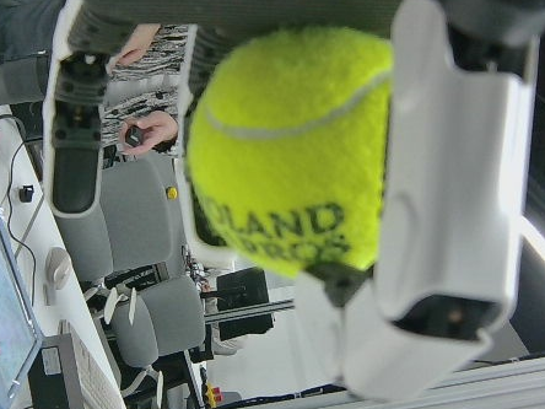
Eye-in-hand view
<question>distance between pixel x=460, y=355 and pixel x=329, y=113? (in centimetres)</question>
<answer>I get 4.8 centimeters.</answer>
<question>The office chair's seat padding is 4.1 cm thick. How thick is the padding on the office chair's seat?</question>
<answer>The seat padding is 4.1 cm thick.</answer>
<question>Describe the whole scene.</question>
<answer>A robotic hand with white and dark grey parts holds a fuzzy yellow-green tennis ball close to the camera. Behind it, turned sideways, is an office or lab with grey chairs, a white desk with a screen and keyboard, and cables. A person in a black-and-white patterned top is partly visible, holding a small dark object.</answer>
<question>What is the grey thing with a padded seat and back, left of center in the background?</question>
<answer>An office chair</answer>
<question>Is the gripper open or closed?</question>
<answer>Closed around an object</answer>
<question>Compare the ball at x=289, y=156 with pixel x=82, y=32: which one is closer to the camera?</question>
<answer>The ball at x=289, y=156, I think.</answer>
